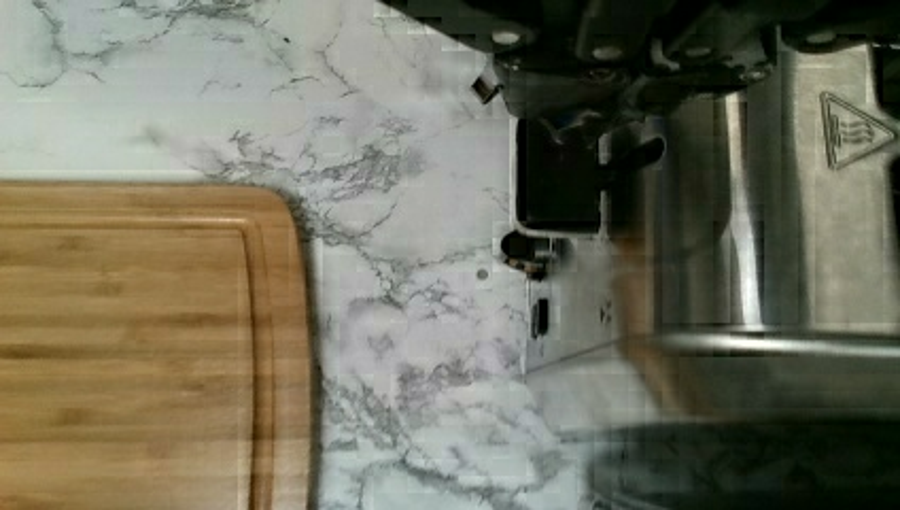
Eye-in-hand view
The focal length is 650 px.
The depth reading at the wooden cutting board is 308 millimetres.
